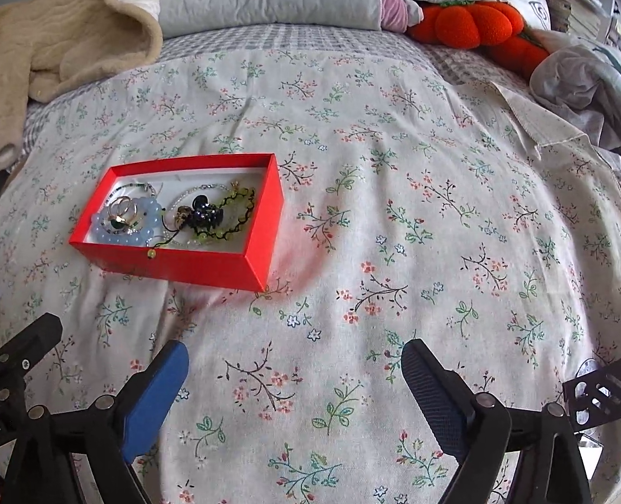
Query: Check which of the spot at (x=198, y=81) and the spot at (x=419, y=366) is farther from the camera.
Result: the spot at (x=198, y=81)
Query: Give me the depth of the spot at (x=268, y=261).
Result: 21.4 cm
Query: Which is further into the scene, the spot at (x=195, y=117) or the spot at (x=353, y=420)?
Result: the spot at (x=195, y=117)
Query: Judging from the image, how far is the spot at (x=195, y=117) from the spot at (x=419, y=366)?
Result: 43.5 cm
Query: The spot at (x=288, y=212) is less than 58 cm from camera, true? Reply YES or NO.
Result: YES
